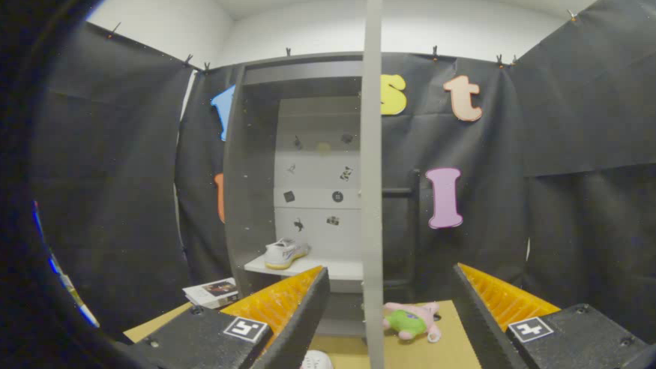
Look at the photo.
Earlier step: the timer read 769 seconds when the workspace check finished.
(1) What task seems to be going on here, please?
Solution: It looks like shoes are being put into, or taken out of, an open grey cabinet.
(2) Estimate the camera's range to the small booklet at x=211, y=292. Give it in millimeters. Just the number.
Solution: 771
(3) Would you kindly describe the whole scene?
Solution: A tall grey cabinet stands open on a pale wooden surface, with a white shoe on its shelf and another white item partly visible below. A pink and green soft toy and a small printed item lie nearby. Black sheets hang around the area with colourful letters on them, and two orange gripper fingers reach in from the bottom.
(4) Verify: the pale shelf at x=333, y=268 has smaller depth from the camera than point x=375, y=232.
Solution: No
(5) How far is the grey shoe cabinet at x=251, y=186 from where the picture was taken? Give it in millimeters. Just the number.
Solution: 710
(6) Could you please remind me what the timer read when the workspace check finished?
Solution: The timer read 769 seconds when the workspace check finished.
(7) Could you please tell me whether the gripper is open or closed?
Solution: It is open.
